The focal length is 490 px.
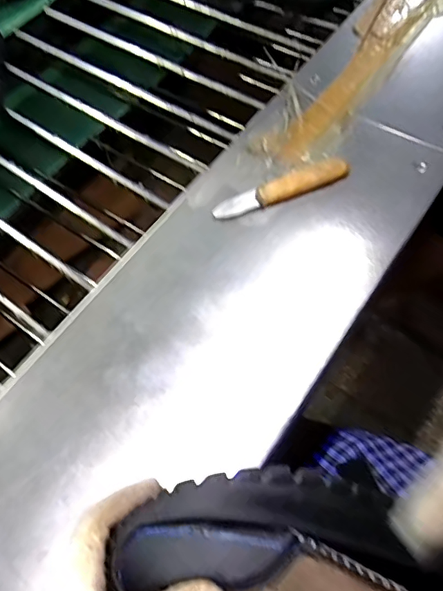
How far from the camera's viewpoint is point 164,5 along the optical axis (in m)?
0.838

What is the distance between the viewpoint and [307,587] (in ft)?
0.932

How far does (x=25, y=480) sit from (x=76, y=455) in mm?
47

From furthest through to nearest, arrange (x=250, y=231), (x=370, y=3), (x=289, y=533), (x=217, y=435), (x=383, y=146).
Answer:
(x=370, y=3) → (x=383, y=146) → (x=250, y=231) → (x=217, y=435) → (x=289, y=533)

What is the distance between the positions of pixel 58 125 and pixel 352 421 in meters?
0.942

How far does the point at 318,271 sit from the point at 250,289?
7.2cm

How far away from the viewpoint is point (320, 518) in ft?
1.025

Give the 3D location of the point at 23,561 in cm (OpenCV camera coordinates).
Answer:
(-16.0, 21.5, 40.4)

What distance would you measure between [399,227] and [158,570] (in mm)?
413

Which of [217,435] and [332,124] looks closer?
[217,435]

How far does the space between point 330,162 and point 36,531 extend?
463 millimetres

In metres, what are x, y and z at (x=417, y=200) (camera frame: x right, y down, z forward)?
(0.220, -0.108, 0.560)

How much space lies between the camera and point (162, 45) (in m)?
0.814

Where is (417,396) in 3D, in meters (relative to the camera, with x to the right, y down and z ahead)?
(0.451, 0.231, 1.167)

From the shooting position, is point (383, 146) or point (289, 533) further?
point (383, 146)

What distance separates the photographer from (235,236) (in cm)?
53.6

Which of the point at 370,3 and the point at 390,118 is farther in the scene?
the point at 370,3

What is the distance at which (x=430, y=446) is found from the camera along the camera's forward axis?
1.124m

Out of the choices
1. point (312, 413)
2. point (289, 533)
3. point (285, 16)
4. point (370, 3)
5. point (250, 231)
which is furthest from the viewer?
point (312, 413)

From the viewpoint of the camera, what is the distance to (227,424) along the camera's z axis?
17.28 inches

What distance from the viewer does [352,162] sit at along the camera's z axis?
579 millimetres

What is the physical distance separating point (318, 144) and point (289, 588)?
18.68 inches

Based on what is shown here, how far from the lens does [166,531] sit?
304 mm
